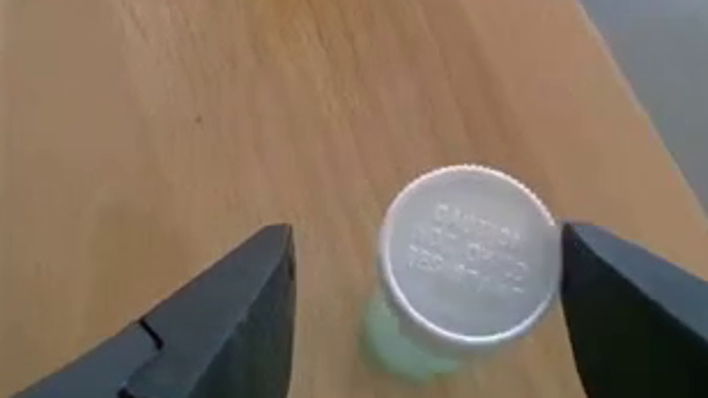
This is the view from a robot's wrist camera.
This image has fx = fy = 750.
<question>Before the grasp: does the pale green bottle fit within a 5 centimeters grip aperture? Yes or no?</question>
<answer>Yes</answer>
<question>Say the depth of the pale green bottle.</question>
<answer>About 10.3 centimeters.</answer>
